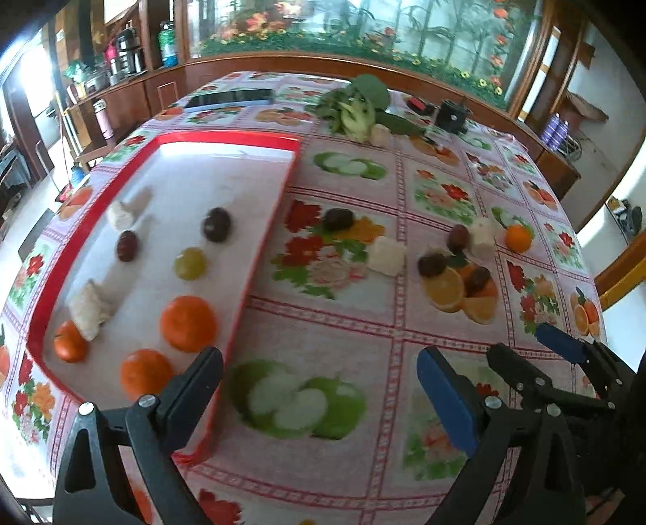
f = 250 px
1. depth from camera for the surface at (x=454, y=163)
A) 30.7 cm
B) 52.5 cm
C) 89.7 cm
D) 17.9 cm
A
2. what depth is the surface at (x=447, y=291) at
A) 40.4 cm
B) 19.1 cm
B
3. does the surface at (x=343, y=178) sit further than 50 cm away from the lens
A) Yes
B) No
B
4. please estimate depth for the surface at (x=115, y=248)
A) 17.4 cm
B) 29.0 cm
A
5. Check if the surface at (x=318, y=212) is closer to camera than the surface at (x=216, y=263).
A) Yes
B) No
B
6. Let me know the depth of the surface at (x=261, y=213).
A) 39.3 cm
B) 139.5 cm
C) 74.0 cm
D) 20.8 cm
D
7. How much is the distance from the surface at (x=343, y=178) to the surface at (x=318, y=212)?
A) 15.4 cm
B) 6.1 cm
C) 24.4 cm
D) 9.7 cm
B
